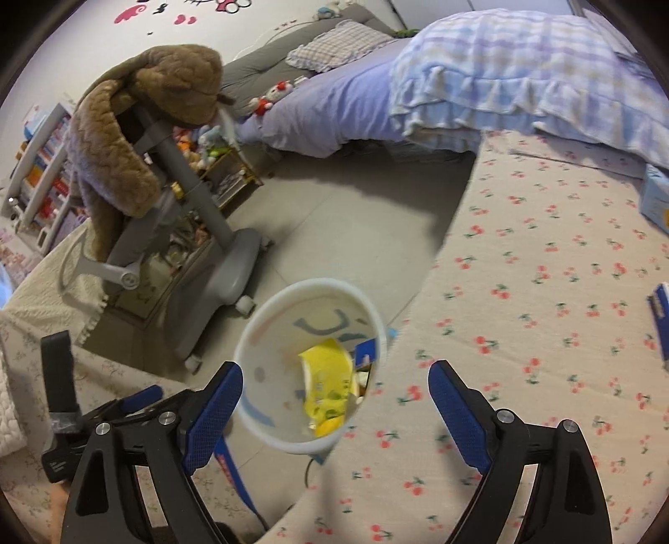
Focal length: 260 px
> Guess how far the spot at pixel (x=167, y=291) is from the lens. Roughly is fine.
1372 millimeters.
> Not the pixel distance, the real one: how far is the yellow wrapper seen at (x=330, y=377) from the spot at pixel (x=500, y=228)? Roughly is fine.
260 millimeters.
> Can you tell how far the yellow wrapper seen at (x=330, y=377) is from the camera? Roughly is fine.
319 millimeters.
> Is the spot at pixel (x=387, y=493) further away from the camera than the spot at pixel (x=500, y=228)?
No.
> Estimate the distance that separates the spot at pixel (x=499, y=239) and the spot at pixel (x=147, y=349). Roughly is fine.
1636 millimeters.
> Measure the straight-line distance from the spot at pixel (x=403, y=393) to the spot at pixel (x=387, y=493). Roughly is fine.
77 millimeters.
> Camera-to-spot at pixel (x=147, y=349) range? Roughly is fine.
1185 millimeters.
